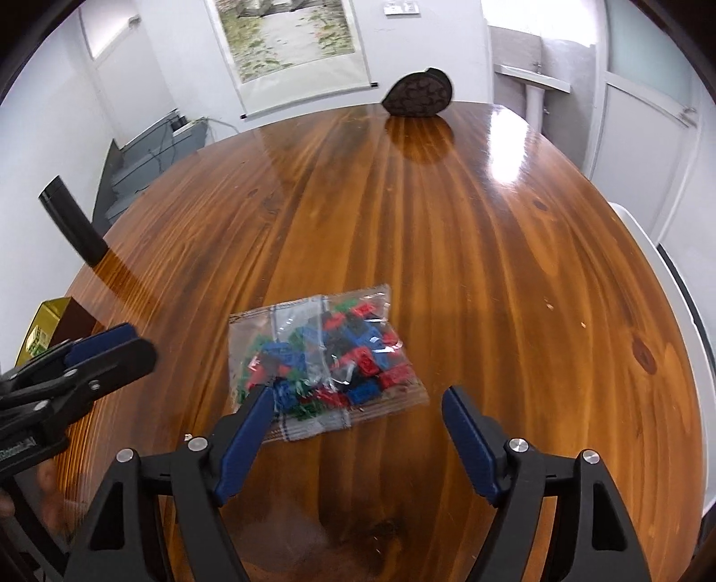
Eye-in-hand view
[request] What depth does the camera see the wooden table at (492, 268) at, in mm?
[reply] Approximately 182 millimetres.
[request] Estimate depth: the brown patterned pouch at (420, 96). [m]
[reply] Its depth is about 0.358 metres.
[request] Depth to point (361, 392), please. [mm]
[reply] Close to 140 millimetres.
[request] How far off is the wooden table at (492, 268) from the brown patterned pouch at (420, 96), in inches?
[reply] I'd say 15.2 inches.
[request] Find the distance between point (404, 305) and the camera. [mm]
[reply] Its depth is about 177 millimetres.
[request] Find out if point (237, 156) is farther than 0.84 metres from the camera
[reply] No
